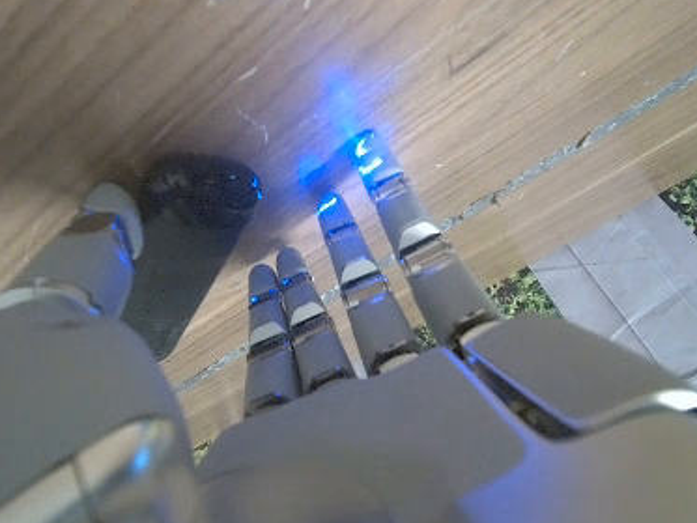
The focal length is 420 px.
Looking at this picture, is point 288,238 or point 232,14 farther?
point 288,238

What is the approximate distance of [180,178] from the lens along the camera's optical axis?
130 mm

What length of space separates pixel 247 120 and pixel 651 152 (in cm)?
34.6

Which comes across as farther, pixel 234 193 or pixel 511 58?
pixel 511 58

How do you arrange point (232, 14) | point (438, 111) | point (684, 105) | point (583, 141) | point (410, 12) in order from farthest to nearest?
point (684, 105)
point (583, 141)
point (438, 111)
point (410, 12)
point (232, 14)

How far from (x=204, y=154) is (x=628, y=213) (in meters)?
0.51

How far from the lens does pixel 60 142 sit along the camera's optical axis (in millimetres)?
111

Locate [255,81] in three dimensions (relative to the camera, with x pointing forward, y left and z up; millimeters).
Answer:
(124, 28, 49)

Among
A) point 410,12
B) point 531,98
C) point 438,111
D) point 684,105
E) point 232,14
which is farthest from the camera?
point 684,105

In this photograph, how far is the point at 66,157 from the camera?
115 millimetres

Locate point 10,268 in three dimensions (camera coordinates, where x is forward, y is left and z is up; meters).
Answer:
(0.140, 0.120, -0.002)

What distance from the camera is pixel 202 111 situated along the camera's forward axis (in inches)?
4.88

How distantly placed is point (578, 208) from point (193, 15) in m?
0.38

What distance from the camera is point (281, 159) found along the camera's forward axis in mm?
157

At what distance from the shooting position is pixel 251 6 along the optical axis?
0.11 meters

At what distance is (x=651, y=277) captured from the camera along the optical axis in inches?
18.66

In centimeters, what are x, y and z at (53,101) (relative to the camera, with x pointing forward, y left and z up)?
(10.1, 7.4, 3.7)

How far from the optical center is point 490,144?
0.22 m

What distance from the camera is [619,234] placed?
0.49m

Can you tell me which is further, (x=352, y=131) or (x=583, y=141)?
(x=583, y=141)

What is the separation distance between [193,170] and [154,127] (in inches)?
0.68

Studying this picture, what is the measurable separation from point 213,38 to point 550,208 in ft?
1.04

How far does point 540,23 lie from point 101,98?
0.15 meters
